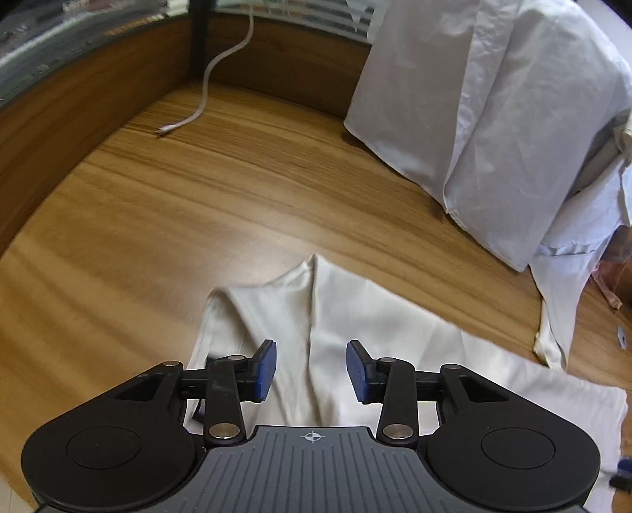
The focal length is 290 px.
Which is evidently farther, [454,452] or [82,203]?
[82,203]

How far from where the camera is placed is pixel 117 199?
25.9 centimetres

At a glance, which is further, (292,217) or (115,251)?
(292,217)

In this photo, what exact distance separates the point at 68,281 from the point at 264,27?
0.443 meters

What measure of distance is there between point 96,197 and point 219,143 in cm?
16.7

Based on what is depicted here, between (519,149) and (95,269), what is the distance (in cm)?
47.7

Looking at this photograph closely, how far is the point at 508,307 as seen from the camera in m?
0.313

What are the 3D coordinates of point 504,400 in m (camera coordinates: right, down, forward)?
(0.057, 0.038, 0.067)

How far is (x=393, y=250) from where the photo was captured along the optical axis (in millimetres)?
310

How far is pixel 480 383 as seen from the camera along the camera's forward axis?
0.077 metres

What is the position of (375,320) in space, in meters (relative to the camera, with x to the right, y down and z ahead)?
(0.057, 0.044, 0.254)

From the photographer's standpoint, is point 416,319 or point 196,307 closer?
point 196,307

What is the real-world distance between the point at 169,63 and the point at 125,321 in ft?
1.295

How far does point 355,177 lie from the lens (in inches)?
14.07

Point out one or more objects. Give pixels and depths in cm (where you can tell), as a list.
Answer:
- white cable (205,81)
- shirt (316,315): 23.9 cm

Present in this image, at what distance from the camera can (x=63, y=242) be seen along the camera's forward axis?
0.218 meters

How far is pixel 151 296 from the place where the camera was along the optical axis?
22.1 centimetres

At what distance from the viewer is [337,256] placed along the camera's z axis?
0.944 feet
